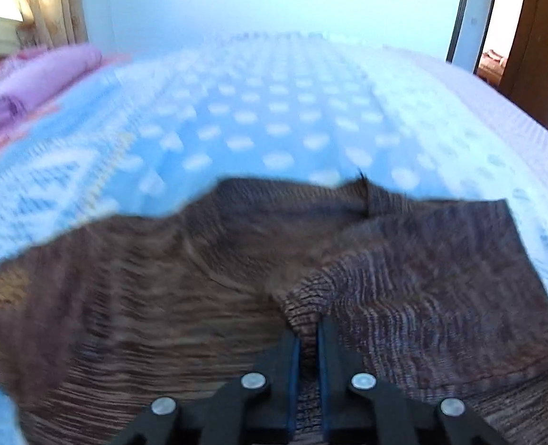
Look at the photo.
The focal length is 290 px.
Q1. Pixel [485, 410] — depth?
A1. 109 mm

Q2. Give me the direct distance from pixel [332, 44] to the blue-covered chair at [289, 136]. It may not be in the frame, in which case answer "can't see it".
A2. can't see it

